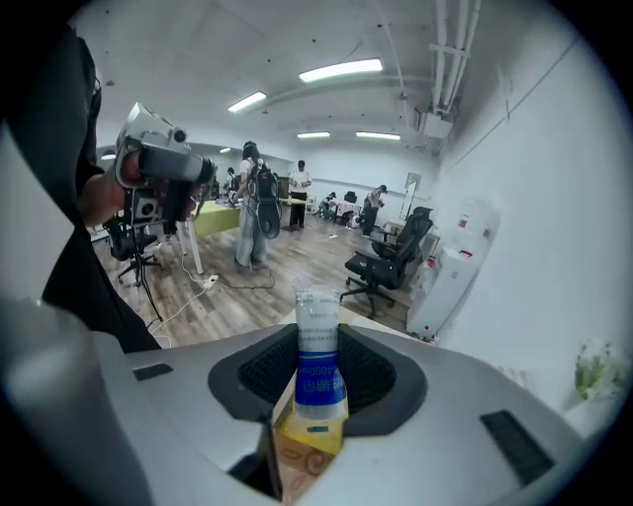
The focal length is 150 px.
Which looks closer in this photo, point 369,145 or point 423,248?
point 423,248

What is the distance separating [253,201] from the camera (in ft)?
5.395

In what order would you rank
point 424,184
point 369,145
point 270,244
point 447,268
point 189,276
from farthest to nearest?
point 369,145 → point 424,184 → point 270,244 → point 189,276 → point 447,268

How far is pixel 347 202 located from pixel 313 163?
7.927ft

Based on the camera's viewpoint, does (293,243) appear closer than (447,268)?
No

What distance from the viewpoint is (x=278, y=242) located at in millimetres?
2839

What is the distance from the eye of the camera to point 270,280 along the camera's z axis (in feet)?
5.755

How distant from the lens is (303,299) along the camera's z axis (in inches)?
4.21

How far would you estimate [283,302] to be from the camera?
57.60 inches

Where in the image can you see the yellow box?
(309,433)

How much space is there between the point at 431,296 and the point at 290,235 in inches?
112.01

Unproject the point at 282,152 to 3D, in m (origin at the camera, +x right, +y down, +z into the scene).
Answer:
(-1.393, -4.019, 5.259)

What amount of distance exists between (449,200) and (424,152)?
3.023 m

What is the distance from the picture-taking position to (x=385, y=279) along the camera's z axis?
1.308 metres

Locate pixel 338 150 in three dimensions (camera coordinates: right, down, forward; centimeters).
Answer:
(84.3, -397.8, 512.5)

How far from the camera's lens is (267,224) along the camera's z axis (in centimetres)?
173.1

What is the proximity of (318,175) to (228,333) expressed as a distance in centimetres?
633.7

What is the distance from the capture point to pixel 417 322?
3.900ft
